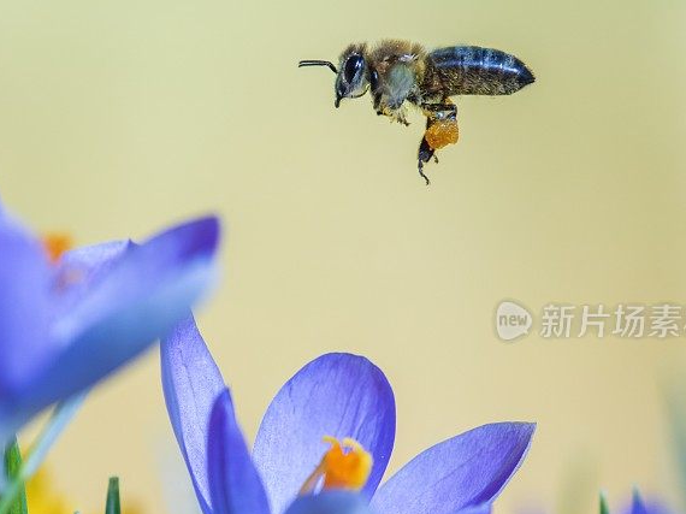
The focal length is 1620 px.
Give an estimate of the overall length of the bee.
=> approx. 1.6 cm
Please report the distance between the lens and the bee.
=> approx. 11.0 cm
